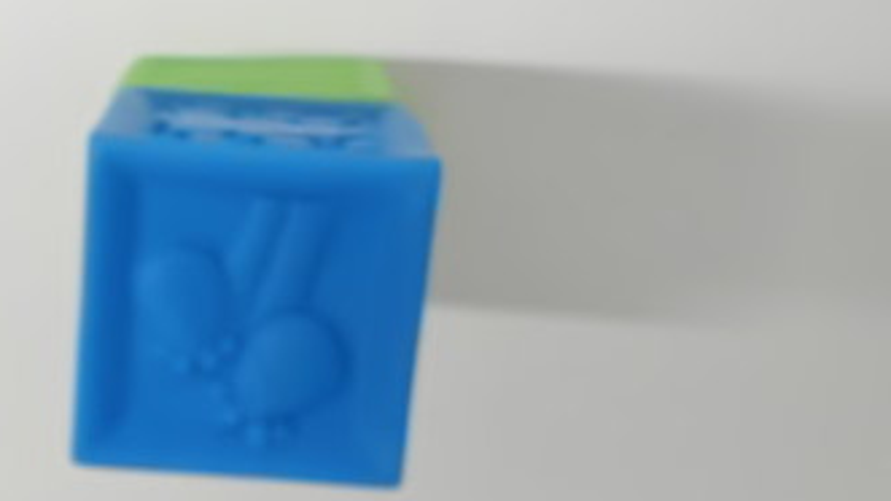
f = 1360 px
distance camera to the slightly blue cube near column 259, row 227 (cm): 20.7
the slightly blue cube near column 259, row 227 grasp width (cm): 5.2
